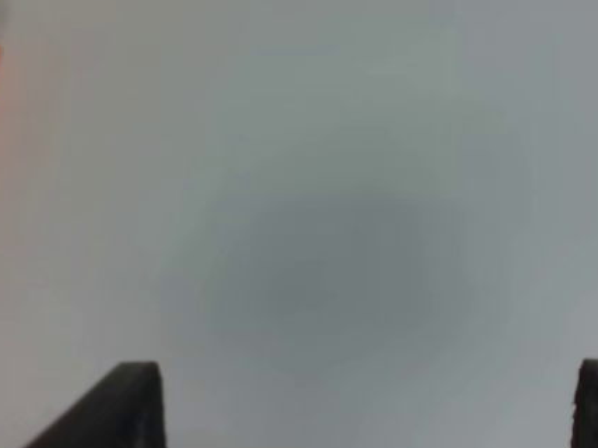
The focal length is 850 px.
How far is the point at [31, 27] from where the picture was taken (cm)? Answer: 58.0 centimeters
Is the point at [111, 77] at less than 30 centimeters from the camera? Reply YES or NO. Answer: NO
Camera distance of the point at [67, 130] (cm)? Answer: 51.4 centimeters
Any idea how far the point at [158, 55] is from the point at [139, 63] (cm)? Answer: 1.4 centimeters
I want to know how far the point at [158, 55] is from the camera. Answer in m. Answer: 0.557 meters
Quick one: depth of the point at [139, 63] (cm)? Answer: 55.1 centimeters
